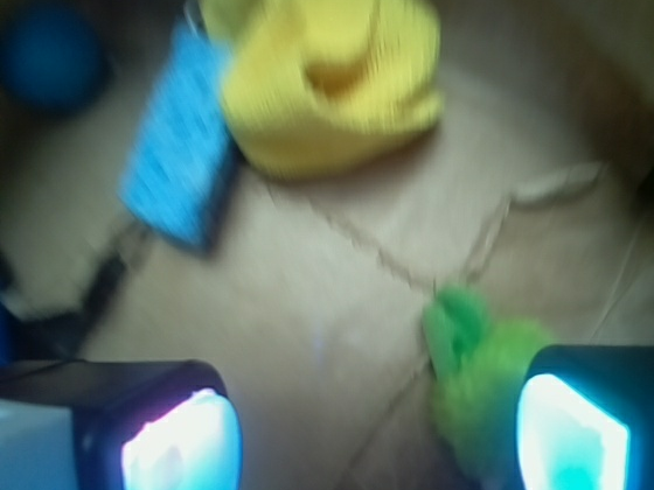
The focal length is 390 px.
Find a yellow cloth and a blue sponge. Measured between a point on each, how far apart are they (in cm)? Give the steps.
Yellow cloth: pixel (328, 88), depth ≈ 11.0 cm
Blue sponge: pixel (185, 160), depth ≈ 11.2 cm
Offset across the image ≈ 4.7 cm
Depth offset = 11.2 − 11.0 = 0.2 cm
Distance = √(offset across the image² + depth offset²) = √(4.7² + 0.2²) = 4.7 cm
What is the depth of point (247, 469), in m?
0.125
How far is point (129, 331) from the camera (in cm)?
13.3
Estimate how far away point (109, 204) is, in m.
0.141
